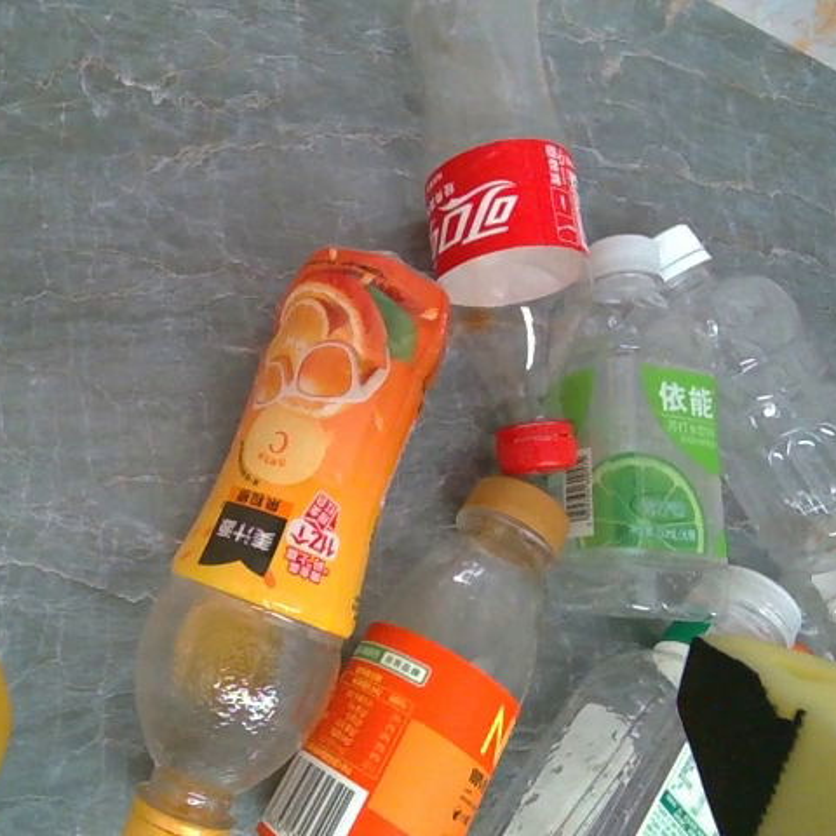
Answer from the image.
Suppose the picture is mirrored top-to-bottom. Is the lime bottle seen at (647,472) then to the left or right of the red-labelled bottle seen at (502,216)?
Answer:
Right.
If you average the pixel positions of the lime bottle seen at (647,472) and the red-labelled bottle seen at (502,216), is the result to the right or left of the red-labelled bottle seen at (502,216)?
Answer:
Right.
